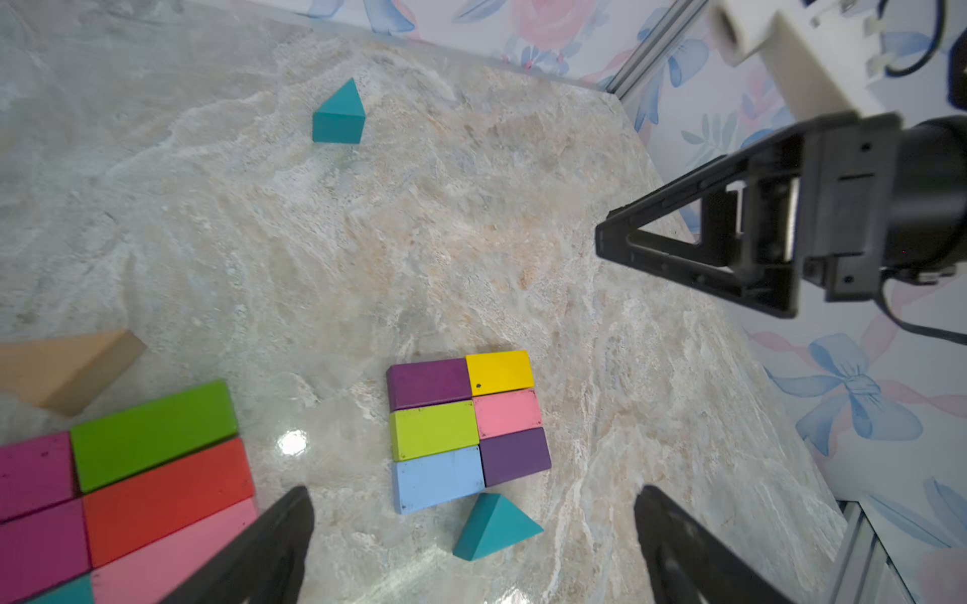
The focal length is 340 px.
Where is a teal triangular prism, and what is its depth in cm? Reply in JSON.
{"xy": [344, 103], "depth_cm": 27.9}
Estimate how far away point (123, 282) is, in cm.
19.6
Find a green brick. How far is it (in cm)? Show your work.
Position in the image: (149, 435)
Opposite edges: (143, 405), (162, 463)
Apparent span = √((162 - 143)² + (463 - 405)²) = 61 px
True span ≈ 2.9 cm
Depth = focal length · true span / apparent span = 340 · 2.9 / 61 = 16.2 cm
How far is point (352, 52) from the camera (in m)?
0.346
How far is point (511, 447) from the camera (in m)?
0.256
